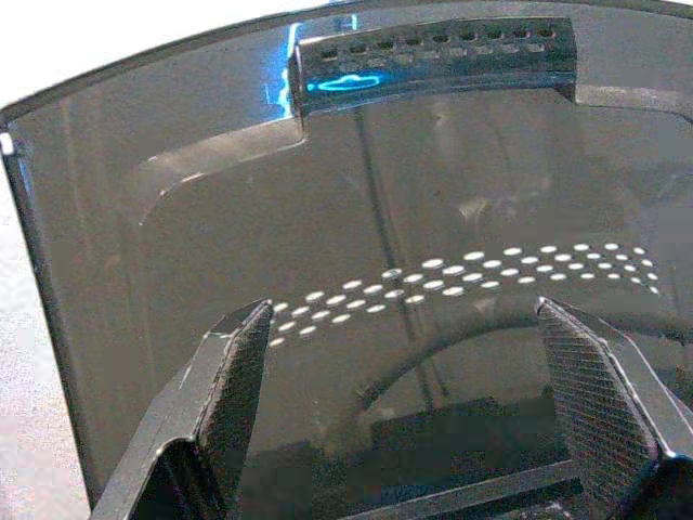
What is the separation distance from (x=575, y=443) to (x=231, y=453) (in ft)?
0.226

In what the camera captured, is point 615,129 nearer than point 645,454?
No

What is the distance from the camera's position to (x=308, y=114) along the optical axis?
0.228 m

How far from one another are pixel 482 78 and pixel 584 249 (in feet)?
0.391

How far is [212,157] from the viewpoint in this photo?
219 millimetres

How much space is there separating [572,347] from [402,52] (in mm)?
183

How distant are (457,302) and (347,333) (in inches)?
2.62

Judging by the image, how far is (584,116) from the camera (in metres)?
0.254

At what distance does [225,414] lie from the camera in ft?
0.253

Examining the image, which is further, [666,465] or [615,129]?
[615,129]

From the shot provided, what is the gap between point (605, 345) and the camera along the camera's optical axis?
0.275ft

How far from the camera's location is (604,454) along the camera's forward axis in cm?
7.9

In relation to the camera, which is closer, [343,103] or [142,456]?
[142,456]

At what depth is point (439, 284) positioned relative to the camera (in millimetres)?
255

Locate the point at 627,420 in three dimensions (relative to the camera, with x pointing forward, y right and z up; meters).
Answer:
(0.072, 0.046, -0.027)

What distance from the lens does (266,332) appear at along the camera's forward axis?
10.4 cm

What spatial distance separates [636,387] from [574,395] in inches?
0.73

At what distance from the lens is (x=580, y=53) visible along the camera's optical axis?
24.7 cm

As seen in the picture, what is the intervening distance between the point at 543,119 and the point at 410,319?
0.137m

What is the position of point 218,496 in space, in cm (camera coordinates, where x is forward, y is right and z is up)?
(7.3, -2.2, -3.9)

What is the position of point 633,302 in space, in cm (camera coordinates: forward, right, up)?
(27.3, 17.6, -2.7)
